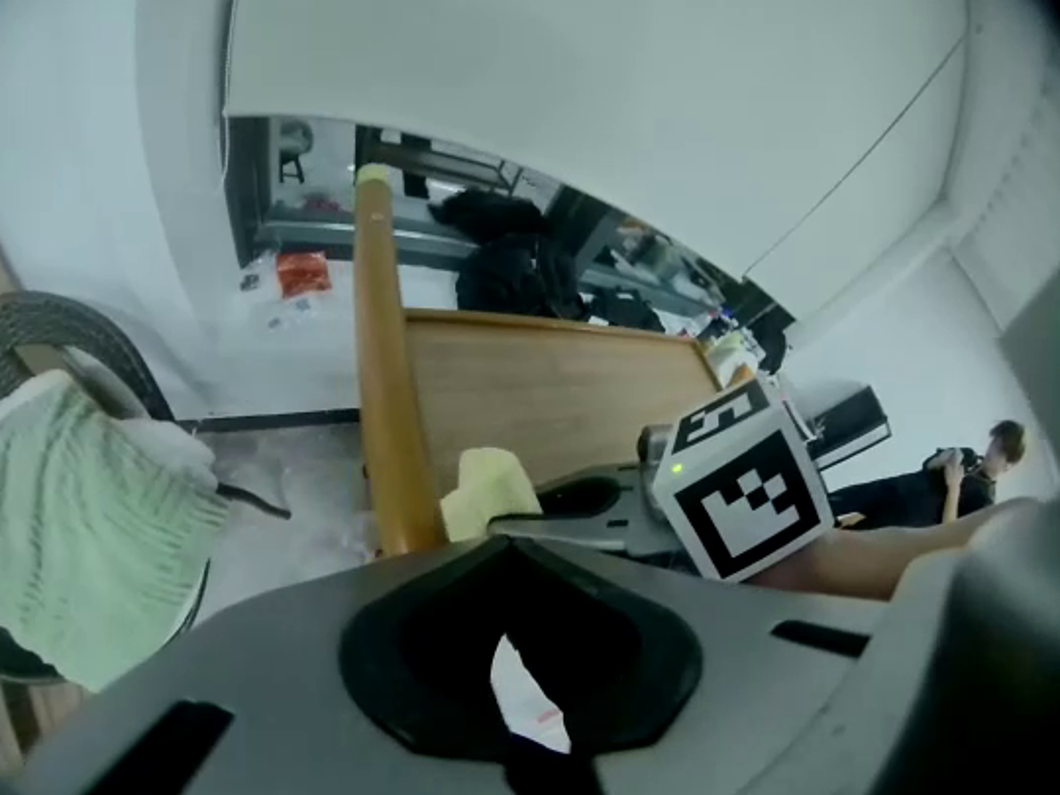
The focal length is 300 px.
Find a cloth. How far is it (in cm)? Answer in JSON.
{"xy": [493, 485], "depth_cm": 20.0}
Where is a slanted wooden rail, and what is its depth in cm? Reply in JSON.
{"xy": [385, 370], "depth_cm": 13.1}
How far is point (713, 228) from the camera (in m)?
0.78
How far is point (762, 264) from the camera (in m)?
1.01
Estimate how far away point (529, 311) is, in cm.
76.6
